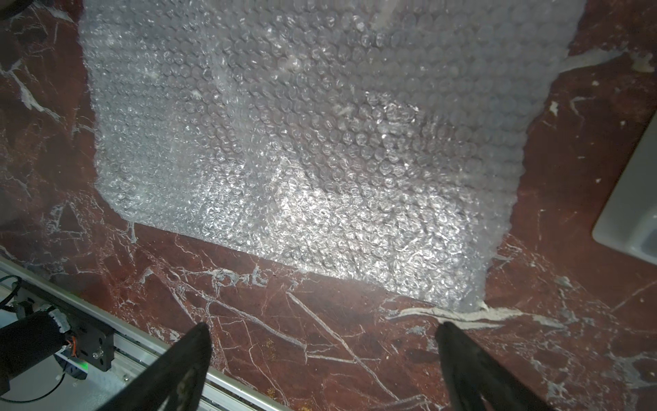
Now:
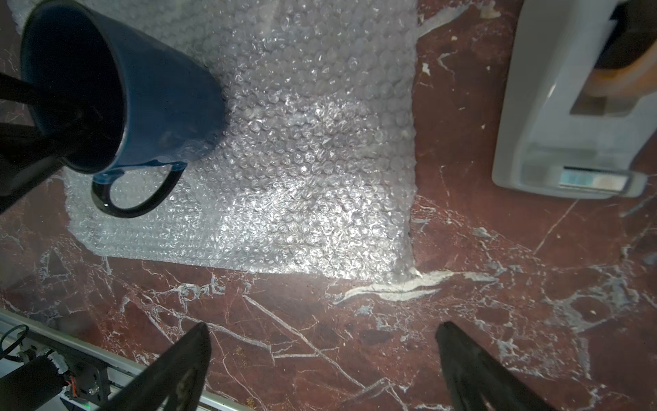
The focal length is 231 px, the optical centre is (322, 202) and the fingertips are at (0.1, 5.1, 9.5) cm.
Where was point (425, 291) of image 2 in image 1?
[487, 325]
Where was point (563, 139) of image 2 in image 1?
out of view
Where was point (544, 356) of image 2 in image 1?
[591, 403]
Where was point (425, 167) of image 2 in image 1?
[523, 207]
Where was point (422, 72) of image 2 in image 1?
[549, 111]
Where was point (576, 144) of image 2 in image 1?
out of view
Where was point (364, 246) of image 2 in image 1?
[438, 271]
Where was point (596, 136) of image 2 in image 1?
out of view
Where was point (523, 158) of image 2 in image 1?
[653, 226]
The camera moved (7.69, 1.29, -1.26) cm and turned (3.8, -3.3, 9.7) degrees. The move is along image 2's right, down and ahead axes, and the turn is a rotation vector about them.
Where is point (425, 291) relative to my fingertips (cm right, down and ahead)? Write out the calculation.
Same point in image 1: (487, 325)
Lens distortion: small
Without the rotation = (487, 325) rotated by (-3.8, 3.3, -9.7) degrees = (536, 318)
Parallax in x = 536 − 425 = 111 px
Pixels from centre = 536 − 322 = 214 px
Depth = (focal length × move right − pixels from centre × move ahead) ÷ parallax = (231 × 7.69 − 214 × (-1.26)) ÷ 111 = (1776.39 − (-269.64)) ÷ 111 = 2046.03 ÷ 111 = 18.4 cm
Right of the camera ≈ 8.2 cm
Down from the camera ≈ 6.7 cm
From the fingertips = (right, down, depth) − fingertips = (8.2, 6.7, 18.4) − (0.1, 5.1, 9.5) = (8.1, 1.6, 8.9) cm
Would closing now pinch that exact spot? no
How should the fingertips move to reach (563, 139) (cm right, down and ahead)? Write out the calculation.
Same point in image 1: out of view, so can't triangulate
Estimated depth ≈ 12.0 cm
Right of the camera ≈ 12.6 cm
Down from the camera ≈ -3.0 cm
From the fingertips = (right, down, depth) − fingertips = (12.6, -3.0, 12.0) − (0.1, 5.1, 9.5) = (12.5, -8.1, 2.5) cm
Would closing now pinch that exact spot? no
